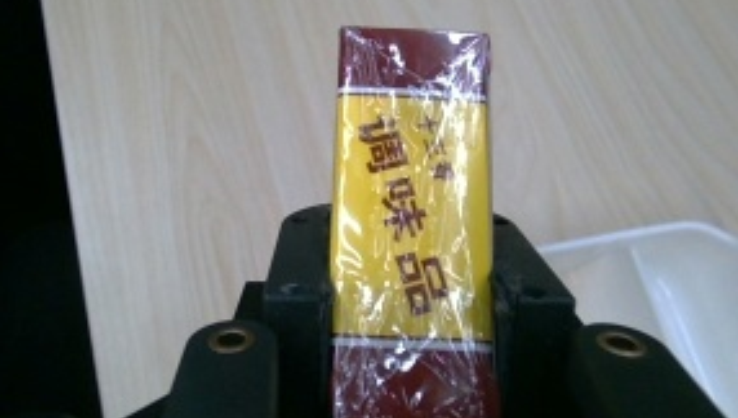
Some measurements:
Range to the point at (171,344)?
0.266 m

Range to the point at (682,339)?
0.293 m

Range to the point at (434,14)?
0.359 m

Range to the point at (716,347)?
0.290 m

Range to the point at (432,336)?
0.081 m

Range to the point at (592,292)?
0.285 m

